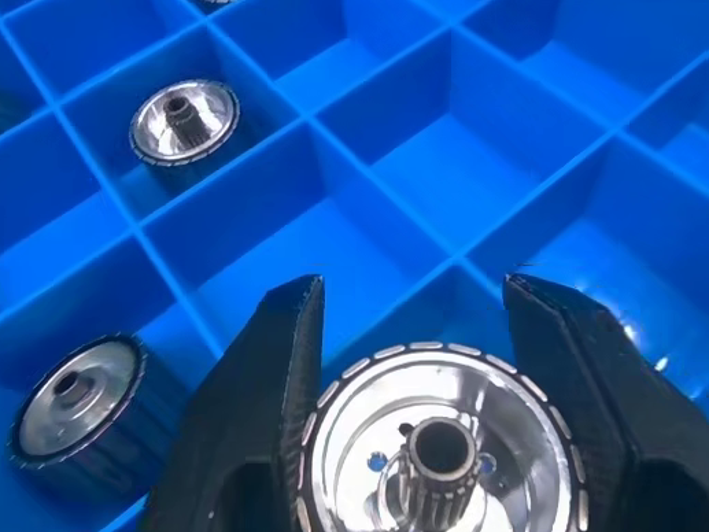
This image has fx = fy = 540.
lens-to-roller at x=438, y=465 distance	6.9 centimeters
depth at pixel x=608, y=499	6.7 centimeters
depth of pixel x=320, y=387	10.2 centimeters
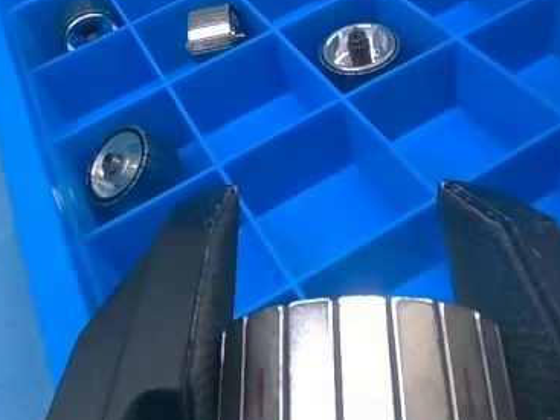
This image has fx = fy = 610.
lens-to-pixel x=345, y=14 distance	25.9 centimeters
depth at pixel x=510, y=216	8.3 centimeters
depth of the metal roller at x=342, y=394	6.7 centimeters
